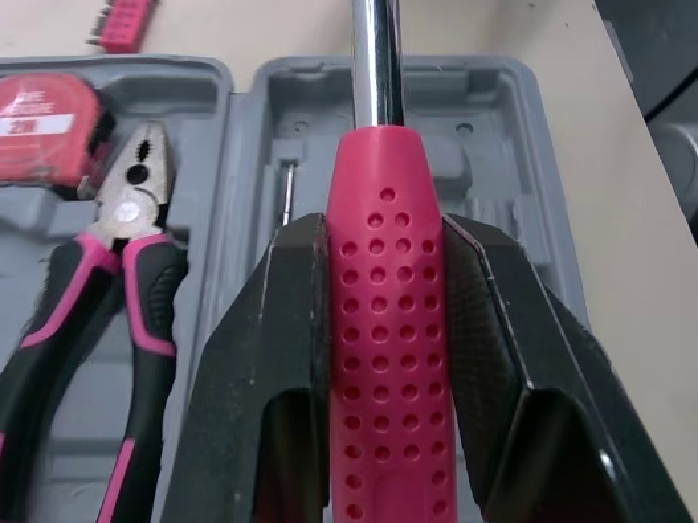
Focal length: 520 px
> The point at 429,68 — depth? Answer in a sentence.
The depth of the point at 429,68 is 214 millimetres.
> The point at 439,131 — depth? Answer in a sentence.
The depth of the point at 439,131 is 224 millimetres.
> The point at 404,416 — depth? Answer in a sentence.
The depth of the point at 404,416 is 83 millimetres.
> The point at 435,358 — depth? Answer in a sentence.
The depth of the point at 435,358 is 84 millimetres.
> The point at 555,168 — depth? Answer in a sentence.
The depth of the point at 555,168 is 201 millimetres.
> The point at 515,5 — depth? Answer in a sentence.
The depth of the point at 515,5 is 275 millimetres.
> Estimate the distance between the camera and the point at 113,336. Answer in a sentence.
The image puts the point at 113,336 at a depth of 184 millimetres.
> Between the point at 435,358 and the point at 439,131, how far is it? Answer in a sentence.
From the point at 439,131 to the point at 435,358 it is 159 millimetres.
